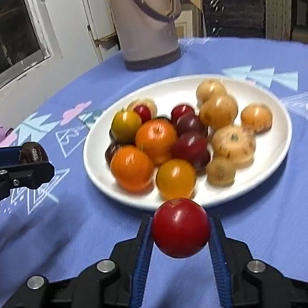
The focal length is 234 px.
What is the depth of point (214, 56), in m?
0.533
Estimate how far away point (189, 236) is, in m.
0.104
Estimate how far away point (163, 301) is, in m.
0.164
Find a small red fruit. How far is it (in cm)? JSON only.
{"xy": [181, 227], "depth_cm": 10.4}
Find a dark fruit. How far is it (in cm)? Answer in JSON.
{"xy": [33, 153], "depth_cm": 17.1}
